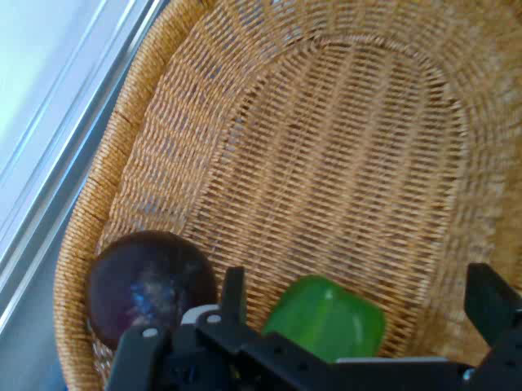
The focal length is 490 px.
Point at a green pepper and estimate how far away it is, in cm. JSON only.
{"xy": [326, 318], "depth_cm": 26.3}
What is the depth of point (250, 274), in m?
0.34
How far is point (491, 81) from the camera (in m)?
0.31
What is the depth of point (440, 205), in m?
0.32
